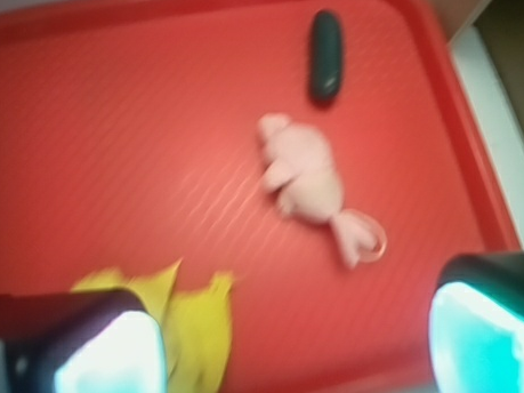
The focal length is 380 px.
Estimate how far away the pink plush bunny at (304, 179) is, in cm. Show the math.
Real size ≈ 11.2 cm
Edges: (265, 114), (356, 265)
Size in pixels = √((356 - 265)² + (265 - 114)²) = 176 px
Distance = focal length · real size / size in pixels = 380 · 11.2 / 176 = 24.2 cm
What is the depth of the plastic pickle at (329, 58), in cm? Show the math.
Real size ≈ 2.4 cm
Edges: (309, 58), (344, 59)
Size in pixels = √((344 - 309)² + (59 - 58)²) = 35 px
Distance = focal length · real size / size in pixels = 380 · 2.4 / 35 = 26.1 cm
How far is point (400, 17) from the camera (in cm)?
30.5
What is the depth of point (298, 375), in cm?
22.5
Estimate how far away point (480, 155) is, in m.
0.262
